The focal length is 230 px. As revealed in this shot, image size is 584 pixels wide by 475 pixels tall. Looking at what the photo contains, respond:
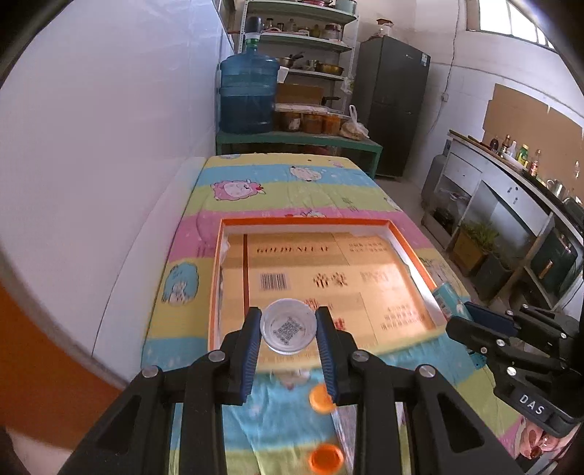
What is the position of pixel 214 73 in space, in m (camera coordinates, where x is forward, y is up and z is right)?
(0.617, 0.696, -0.289)

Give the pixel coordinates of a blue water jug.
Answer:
(248, 95)

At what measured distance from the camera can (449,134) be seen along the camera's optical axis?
3.323 ft

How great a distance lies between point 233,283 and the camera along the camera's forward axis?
0.275 metres

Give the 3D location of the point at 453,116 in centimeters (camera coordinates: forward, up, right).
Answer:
(134.9, 127.7, 151.9)

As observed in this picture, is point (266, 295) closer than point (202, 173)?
Yes

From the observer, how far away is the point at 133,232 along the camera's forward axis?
21.4 cm

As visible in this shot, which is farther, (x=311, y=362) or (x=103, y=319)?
(x=311, y=362)

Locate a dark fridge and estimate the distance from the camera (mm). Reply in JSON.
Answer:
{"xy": [392, 105], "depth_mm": 1548}

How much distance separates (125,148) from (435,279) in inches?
19.17

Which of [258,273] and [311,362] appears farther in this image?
[258,273]

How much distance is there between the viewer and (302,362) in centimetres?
21.6

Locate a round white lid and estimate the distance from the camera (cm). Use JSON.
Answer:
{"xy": [287, 331], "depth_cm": 11.2}

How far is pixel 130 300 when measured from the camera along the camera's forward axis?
0.649ft

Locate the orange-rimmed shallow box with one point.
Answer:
[219,263]

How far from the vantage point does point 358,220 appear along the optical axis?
377 mm

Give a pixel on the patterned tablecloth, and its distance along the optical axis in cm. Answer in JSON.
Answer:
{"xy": [292, 183], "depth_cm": 52.9}

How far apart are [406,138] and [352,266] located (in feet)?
7.133

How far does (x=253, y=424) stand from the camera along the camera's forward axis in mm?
163

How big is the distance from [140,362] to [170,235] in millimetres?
215

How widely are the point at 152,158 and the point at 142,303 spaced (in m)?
0.199

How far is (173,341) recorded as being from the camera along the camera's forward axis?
0.702 feet

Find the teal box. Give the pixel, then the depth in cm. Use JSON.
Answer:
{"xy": [447, 297], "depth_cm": 14.0}
